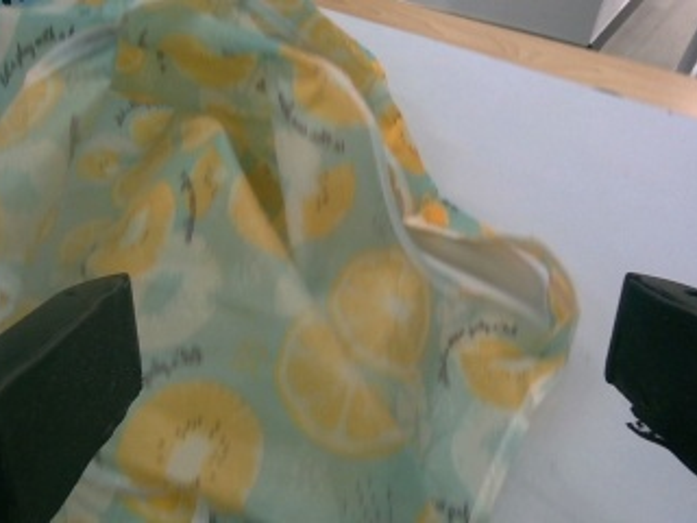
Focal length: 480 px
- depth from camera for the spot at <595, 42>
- approximately 157.6 cm
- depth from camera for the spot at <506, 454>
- approximately 19.4 cm
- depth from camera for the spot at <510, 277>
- approximately 22.9 cm
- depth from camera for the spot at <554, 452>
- approximately 20.6 cm
